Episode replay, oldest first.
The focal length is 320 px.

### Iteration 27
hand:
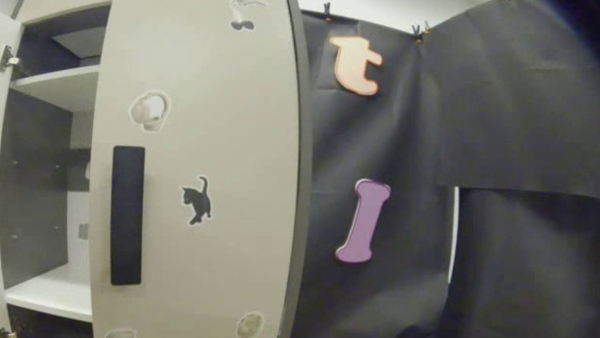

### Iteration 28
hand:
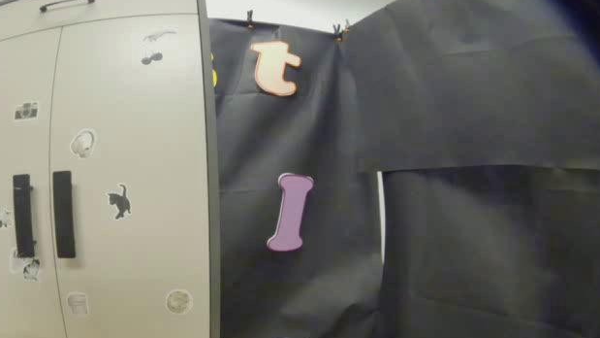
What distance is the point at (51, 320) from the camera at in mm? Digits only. 321
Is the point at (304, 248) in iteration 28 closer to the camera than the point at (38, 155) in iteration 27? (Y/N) N
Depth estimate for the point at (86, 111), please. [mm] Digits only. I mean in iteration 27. 608
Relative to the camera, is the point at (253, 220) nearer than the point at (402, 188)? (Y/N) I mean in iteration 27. Y
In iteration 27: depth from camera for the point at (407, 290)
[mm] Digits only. 1002
